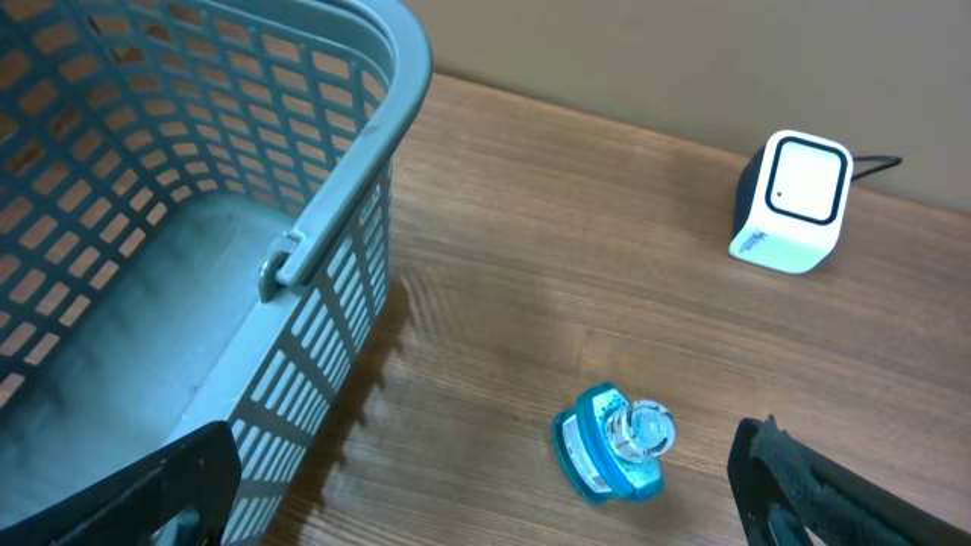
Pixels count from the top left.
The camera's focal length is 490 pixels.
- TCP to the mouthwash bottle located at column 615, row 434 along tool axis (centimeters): 15.3
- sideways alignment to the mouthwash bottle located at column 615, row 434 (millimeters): right 79
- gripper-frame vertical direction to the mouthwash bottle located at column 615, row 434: down
